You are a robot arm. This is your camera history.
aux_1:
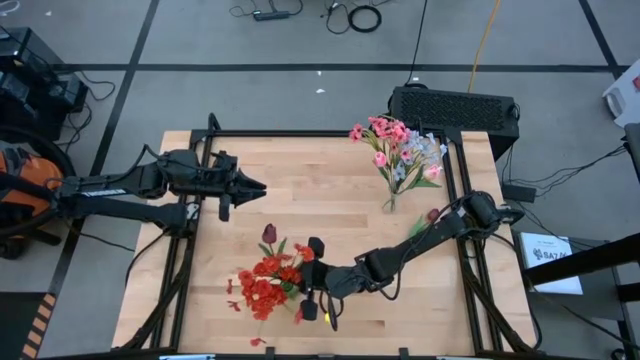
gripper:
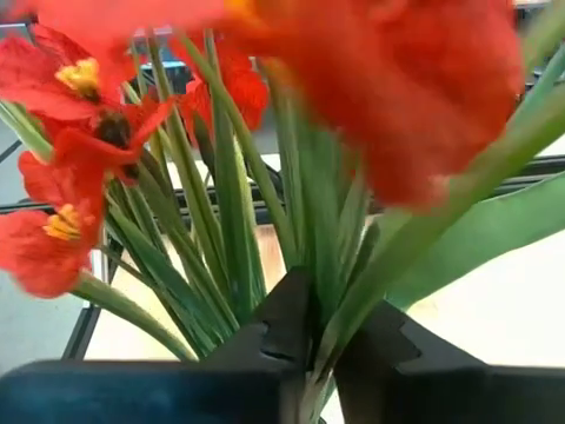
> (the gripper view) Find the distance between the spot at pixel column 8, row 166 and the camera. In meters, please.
~2.358 m
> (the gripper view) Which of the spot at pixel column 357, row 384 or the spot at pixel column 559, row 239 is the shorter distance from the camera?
The spot at pixel column 357, row 384
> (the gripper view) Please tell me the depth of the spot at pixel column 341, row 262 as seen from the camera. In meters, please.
~0.088 m
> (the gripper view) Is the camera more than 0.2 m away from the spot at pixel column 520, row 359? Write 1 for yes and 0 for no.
1
